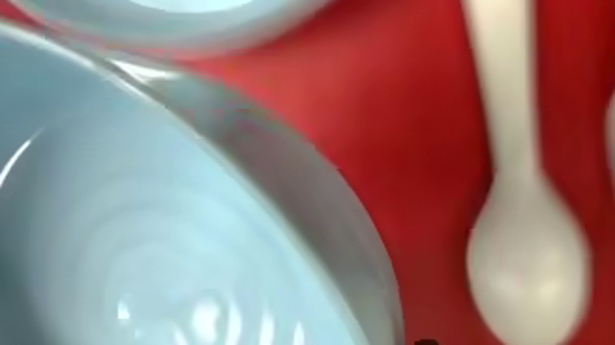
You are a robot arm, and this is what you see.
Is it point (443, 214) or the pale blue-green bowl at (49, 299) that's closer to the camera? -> The pale blue-green bowl at (49, 299).
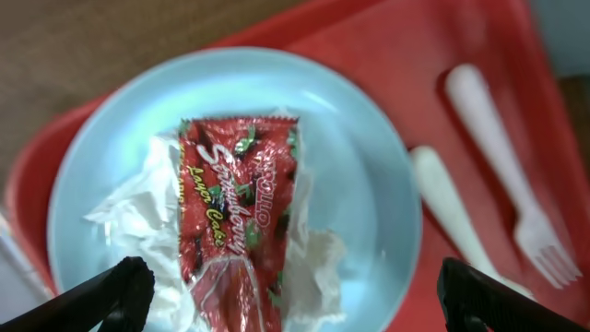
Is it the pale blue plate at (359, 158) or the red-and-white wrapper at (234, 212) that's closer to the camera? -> The red-and-white wrapper.
